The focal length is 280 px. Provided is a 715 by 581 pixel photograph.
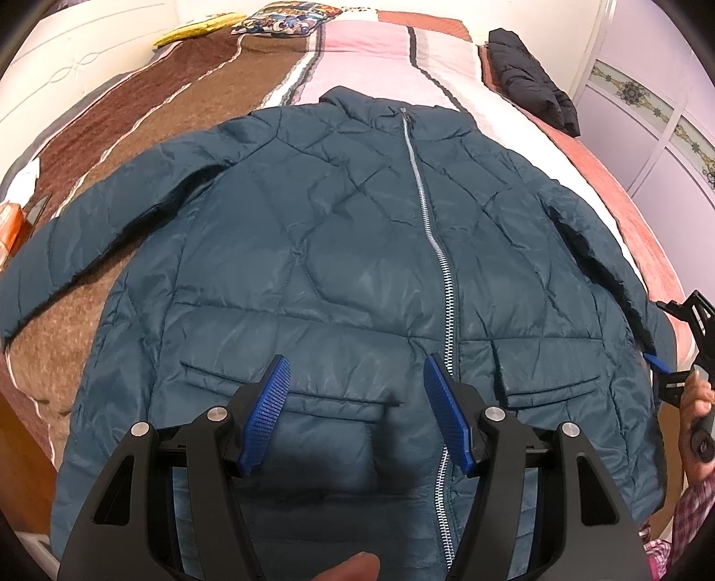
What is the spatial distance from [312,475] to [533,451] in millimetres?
121

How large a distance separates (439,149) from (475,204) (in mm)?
122

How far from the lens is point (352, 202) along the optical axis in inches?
9.57

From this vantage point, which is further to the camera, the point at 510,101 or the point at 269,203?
the point at 510,101

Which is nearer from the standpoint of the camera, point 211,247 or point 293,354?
point 293,354

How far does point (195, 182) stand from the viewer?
0.751 ft

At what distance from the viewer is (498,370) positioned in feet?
0.585

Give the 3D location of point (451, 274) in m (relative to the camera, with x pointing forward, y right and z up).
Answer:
(0.209, 0.075, 0.016)

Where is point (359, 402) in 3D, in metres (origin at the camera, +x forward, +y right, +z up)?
(0.156, 0.002, -0.063)

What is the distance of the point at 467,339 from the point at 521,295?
0.075 meters

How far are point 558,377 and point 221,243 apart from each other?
11.63 inches

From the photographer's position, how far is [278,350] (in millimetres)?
161

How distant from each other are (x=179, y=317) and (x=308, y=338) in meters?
0.094

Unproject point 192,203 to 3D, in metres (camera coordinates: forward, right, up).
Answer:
(0.227, -0.160, 0.090)

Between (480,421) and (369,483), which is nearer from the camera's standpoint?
(480,421)

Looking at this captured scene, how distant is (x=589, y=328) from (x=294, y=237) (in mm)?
301

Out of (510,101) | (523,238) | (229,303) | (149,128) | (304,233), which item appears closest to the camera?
(229,303)

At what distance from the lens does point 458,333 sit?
190 millimetres

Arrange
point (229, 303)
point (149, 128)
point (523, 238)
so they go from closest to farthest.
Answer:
point (229, 303)
point (523, 238)
point (149, 128)

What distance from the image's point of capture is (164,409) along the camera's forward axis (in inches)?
5.09

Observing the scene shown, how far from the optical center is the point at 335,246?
20.4 centimetres

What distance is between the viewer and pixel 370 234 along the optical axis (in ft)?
0.718

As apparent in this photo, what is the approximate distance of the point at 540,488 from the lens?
55mm
